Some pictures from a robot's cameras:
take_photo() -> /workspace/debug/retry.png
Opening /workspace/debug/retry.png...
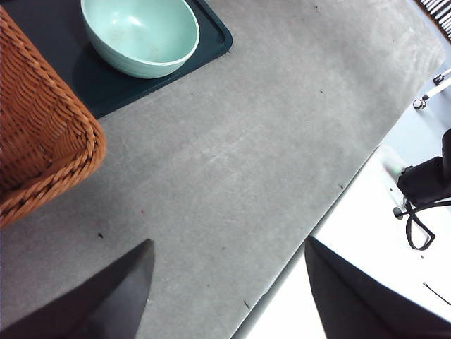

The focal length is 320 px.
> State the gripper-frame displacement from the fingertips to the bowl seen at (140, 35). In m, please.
left 0.110 m; up 0.088 m; forward 0.320 m
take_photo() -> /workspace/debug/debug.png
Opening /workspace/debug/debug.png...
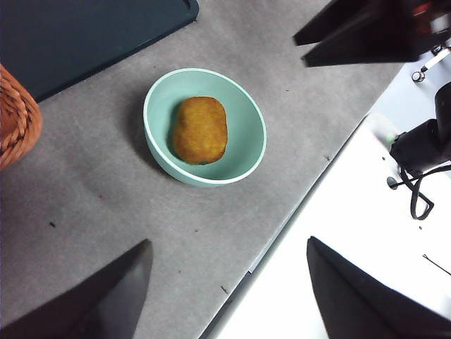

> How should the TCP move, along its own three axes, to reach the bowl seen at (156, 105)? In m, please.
left 0.072 m; up 0.021 m; forward 0.203 m
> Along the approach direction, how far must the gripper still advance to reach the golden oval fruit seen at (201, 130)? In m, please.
around 0.194 m
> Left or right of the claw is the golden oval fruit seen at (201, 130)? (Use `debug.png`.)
left
